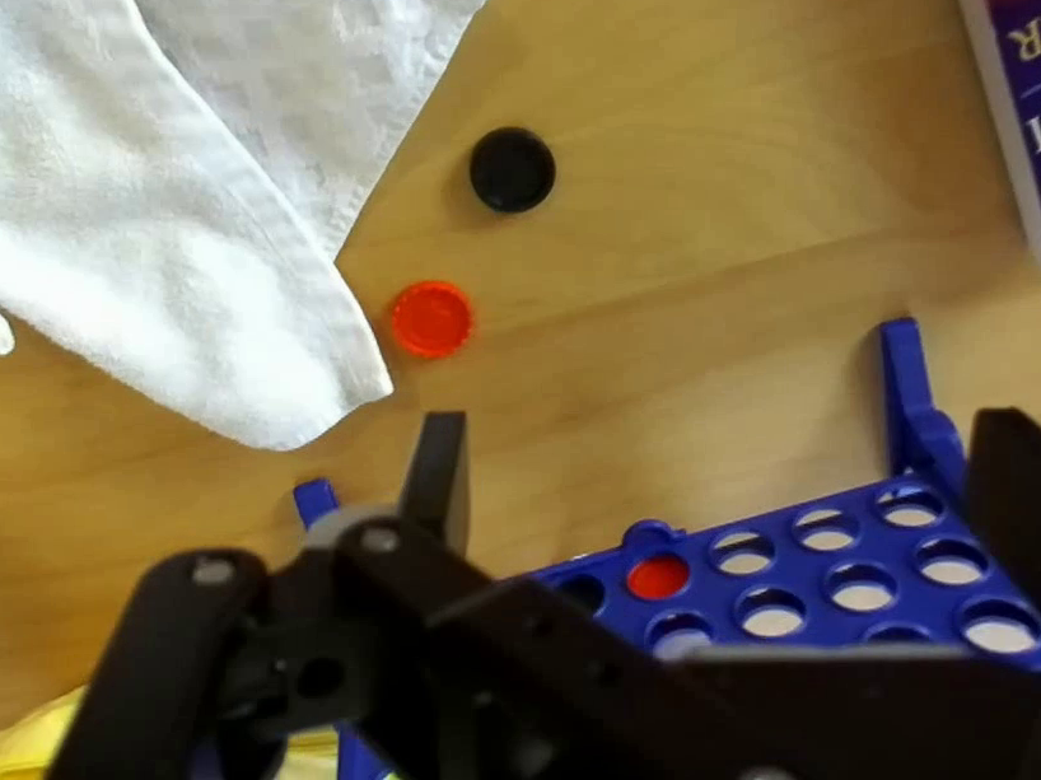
The camera sees the white cloth located at x=111, y=120 at a depth of 30.0 cm.
The scene depth at the orange disc located at x=430, y=317 is 36.9 cm.
A gripper closing on the black disc located at x=512, y=168 needs an opening of about 3.2 cm.
The span of the orange disc located at x=430, y=317 from edge to edge is 3.3 cm.
